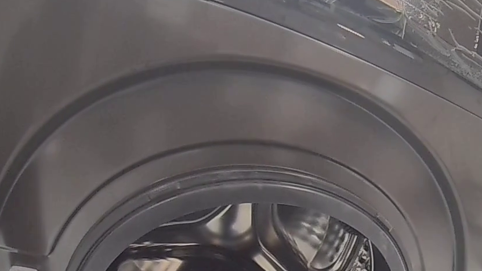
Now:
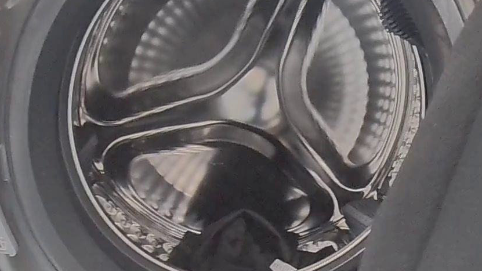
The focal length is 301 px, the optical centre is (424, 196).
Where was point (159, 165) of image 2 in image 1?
[145, 269]
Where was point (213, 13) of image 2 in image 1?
hidden
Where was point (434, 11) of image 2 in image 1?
[376, 251]
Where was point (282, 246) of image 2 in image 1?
out of view
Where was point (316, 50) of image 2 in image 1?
hidden
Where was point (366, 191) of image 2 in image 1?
out of view
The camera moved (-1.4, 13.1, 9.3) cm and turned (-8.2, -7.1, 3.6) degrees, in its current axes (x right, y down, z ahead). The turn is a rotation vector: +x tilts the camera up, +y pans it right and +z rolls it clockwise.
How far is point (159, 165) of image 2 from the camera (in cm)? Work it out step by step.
Same point in image 1: (145, 269)
Lens distortion: too large to triangulate
Estimated depth ≈ 34.7 cm
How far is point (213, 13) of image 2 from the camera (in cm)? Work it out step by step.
Same point in image 1: hidden, so can't triangulate
Estimated depth ≈ 30.6 cm
